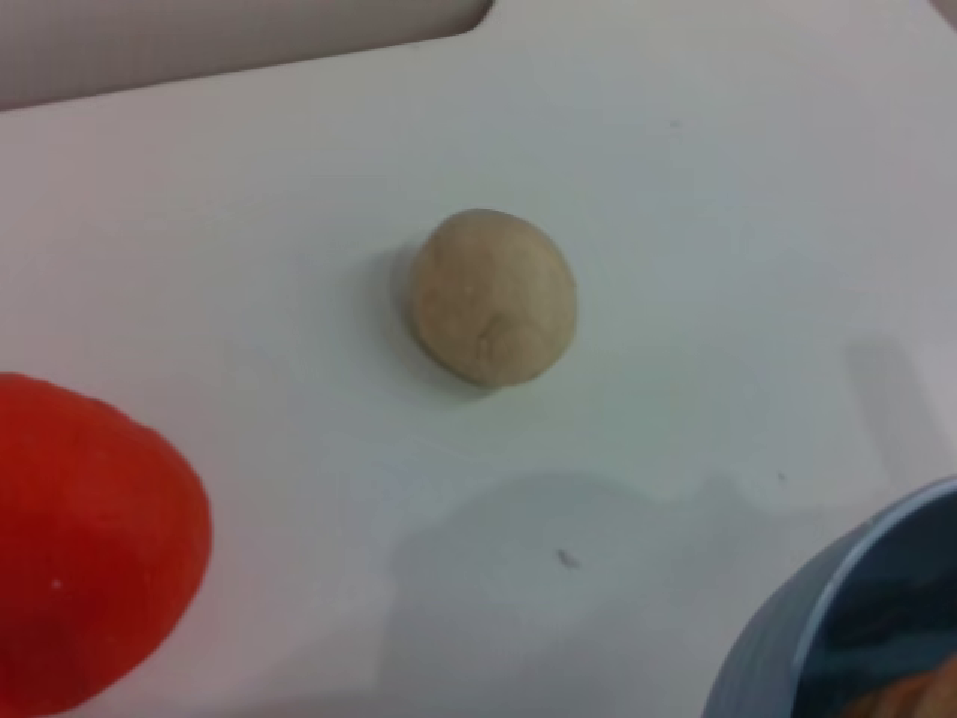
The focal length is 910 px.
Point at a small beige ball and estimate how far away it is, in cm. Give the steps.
Location: (494, 283)
Edges: (494, 211), (494, 386)
Span in the image = 386 - 211 = 175 px
Physical span: about 6.0 cm
Depth = focal length * physical span / span in the image = 910 * 6.0 / 175 = 31.2 cm
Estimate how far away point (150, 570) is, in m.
0.202
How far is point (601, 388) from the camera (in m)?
0.349
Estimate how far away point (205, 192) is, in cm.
31.9
